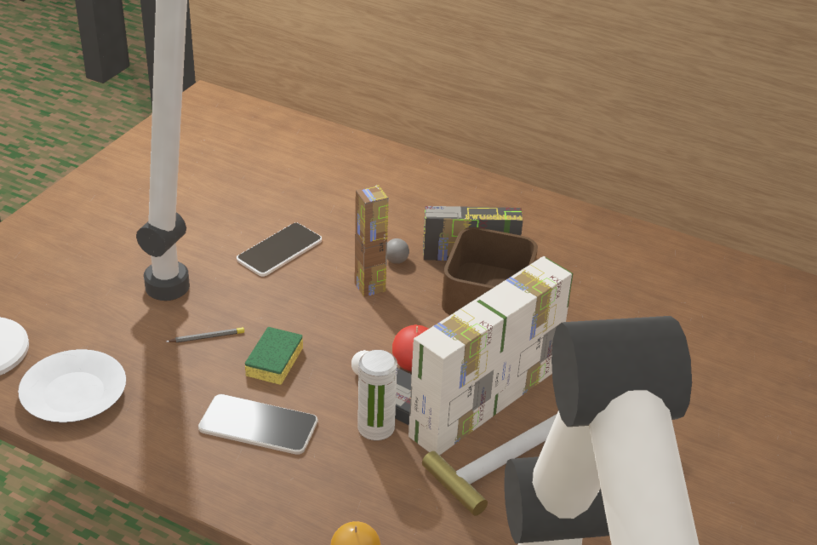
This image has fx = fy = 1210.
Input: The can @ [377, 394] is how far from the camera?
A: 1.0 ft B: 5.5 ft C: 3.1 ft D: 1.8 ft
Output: B
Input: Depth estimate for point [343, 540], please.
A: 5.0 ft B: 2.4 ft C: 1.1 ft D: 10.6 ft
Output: A
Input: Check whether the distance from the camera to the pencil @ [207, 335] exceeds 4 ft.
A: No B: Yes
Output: B
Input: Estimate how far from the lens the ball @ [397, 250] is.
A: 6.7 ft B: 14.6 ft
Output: A
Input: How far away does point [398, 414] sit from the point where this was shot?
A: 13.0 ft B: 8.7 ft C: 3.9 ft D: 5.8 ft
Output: D
